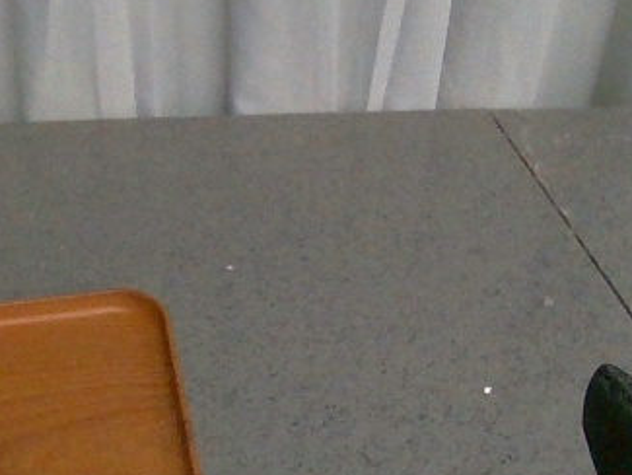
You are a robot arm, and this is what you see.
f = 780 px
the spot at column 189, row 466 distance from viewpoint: 37.8 centimeters
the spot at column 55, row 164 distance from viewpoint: 60.4 centimeters
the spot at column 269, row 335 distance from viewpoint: 46.1 centimeters
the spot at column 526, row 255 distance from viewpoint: 54.9 centimeters
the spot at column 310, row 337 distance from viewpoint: 46.2 centimeters
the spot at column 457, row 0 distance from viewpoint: 65.2 centimeters
